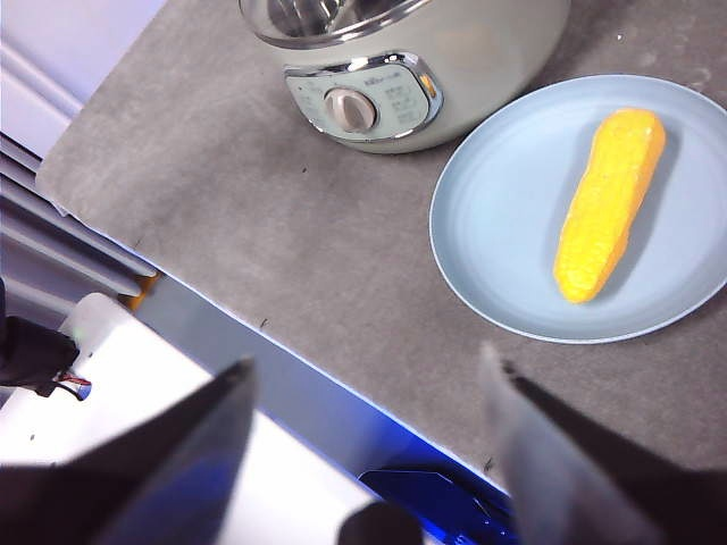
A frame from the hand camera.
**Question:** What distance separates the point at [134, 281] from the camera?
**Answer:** Estimated at 162.2 cm.

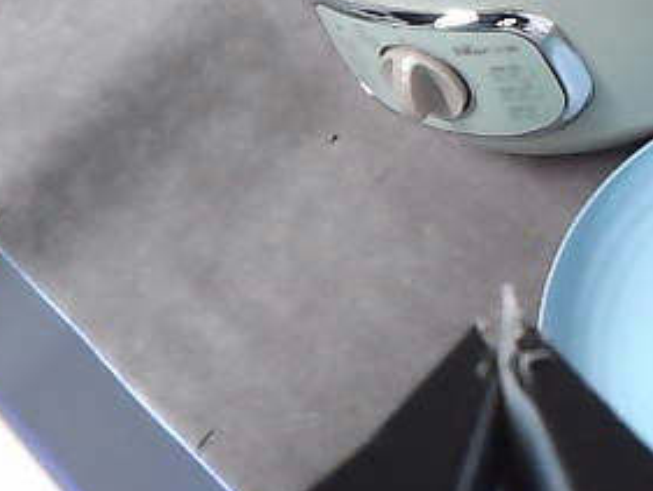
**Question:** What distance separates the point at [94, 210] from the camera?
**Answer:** Estimated at 58.8 cm.

